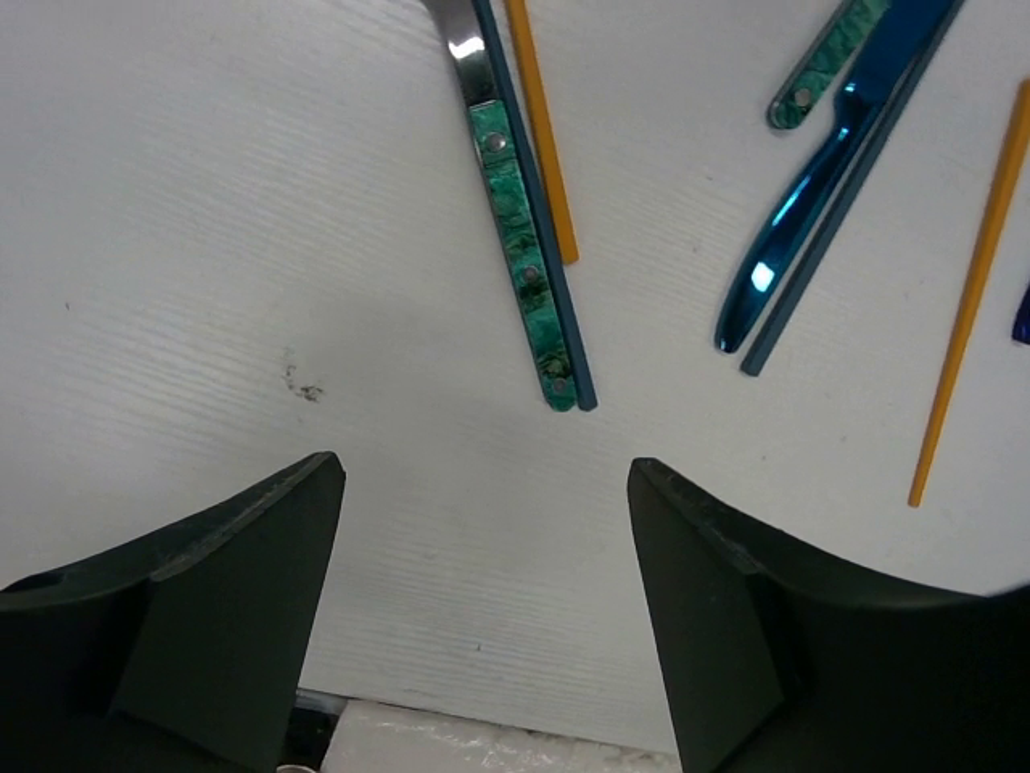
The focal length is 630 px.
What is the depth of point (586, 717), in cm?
31.3
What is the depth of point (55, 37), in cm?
18.3
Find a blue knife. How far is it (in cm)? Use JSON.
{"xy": [766, 269], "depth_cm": 24.5}
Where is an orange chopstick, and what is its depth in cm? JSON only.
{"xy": [963, 330], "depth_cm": 27.1}
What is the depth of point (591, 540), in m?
0.277
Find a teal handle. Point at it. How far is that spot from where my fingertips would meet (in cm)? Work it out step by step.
Where the fingertips would meet: pixel (485, 468), depth ≈ 14.9 cm
Teal handle: pixel (491, 129), depth ≈ 20.4 cm
Ahead = object depth − fingertip depth = 20.4 − 14.9 = 5.5 cm
Right of the fingertips ≈ 0.0 cm
Down from the fingertips ≈ -10.4 cm
Distance = √(ahead² + right² + down²) = √(5.5² + 0.0² + (-10.4)²) = 11.8 cm
